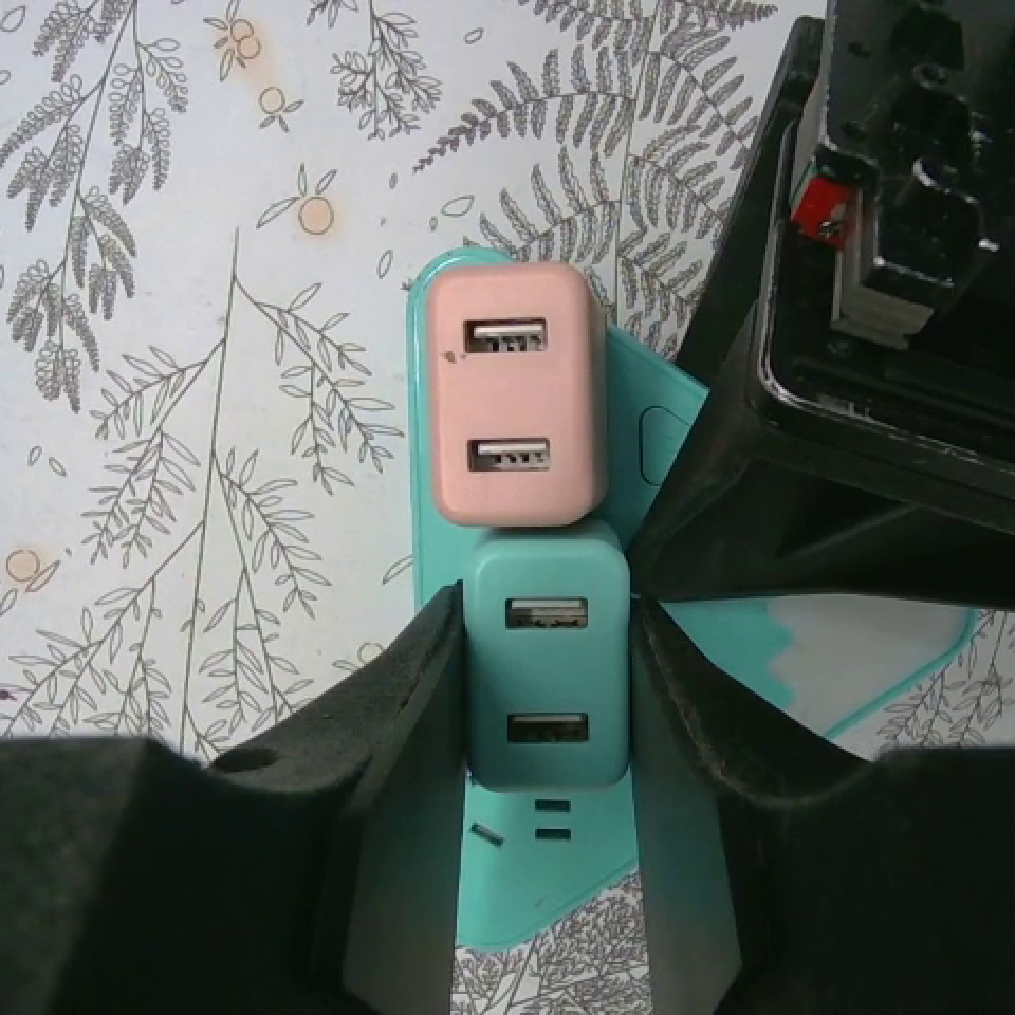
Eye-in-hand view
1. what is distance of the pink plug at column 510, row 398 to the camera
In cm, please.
12.5 centimetres, roughly.
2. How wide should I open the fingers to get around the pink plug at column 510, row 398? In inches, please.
I'd estimate 1.1 inches.
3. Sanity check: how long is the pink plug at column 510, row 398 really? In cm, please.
4.0 centimetres or so.
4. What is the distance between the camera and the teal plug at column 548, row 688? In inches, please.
It's 4.9 inches away.
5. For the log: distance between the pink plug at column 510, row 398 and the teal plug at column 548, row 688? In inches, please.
About 1.7 inches, straight-line.
